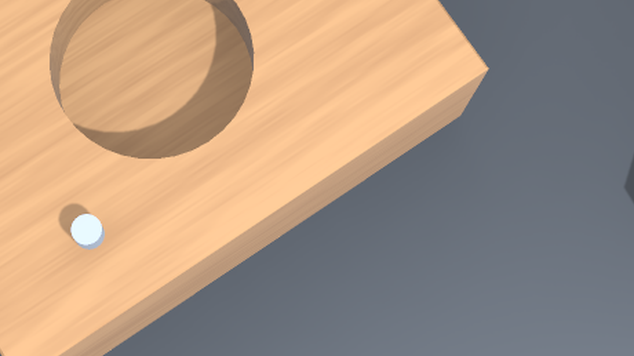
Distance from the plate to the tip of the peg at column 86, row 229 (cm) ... 0.6 cm
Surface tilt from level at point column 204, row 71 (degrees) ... 0 degrees
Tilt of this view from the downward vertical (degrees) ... 11 degrees
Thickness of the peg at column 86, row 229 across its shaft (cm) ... 0.6 cm
